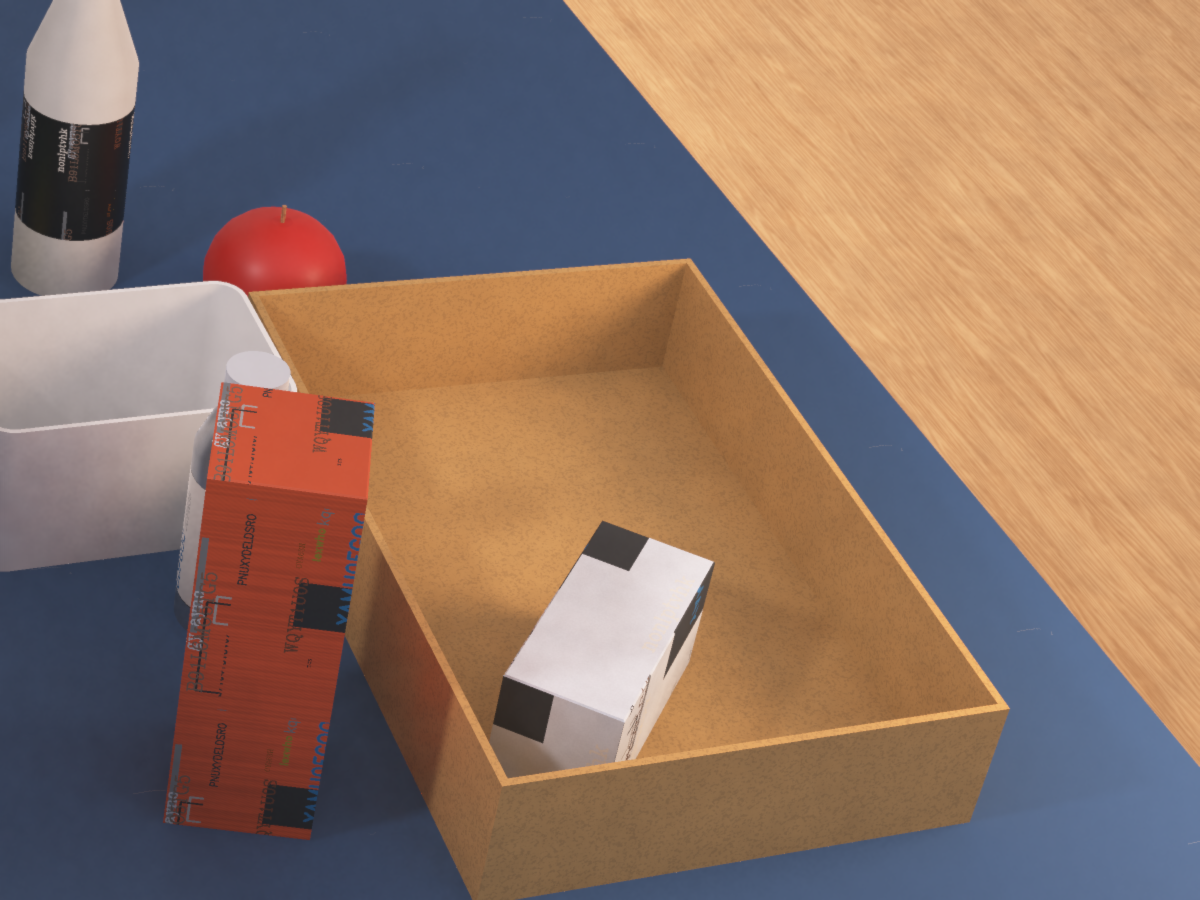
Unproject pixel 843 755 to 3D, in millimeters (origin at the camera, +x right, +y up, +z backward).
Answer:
(113, -142, -1355)

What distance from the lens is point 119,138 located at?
5.211 ft

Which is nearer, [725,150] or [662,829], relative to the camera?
[662,829]

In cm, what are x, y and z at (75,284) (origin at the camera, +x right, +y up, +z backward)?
(-29.3, 9.2, -163.1)

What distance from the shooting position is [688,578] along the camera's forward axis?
1.424m

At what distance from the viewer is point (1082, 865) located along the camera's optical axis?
4.642 ft

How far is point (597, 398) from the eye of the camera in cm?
164.8

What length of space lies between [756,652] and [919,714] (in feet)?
0.308

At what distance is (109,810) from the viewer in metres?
1.326

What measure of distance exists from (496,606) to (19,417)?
27.1cm

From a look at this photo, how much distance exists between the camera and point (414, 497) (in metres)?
1.546

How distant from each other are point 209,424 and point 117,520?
0.106 metres

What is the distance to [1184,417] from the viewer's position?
2895 mm

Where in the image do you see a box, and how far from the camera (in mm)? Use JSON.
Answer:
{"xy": [268, 609], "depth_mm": 1251}

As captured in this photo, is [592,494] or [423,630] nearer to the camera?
[423,630]

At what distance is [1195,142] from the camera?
11.023 feet

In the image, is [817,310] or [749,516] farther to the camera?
[817,310]

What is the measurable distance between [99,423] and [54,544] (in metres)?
0.075
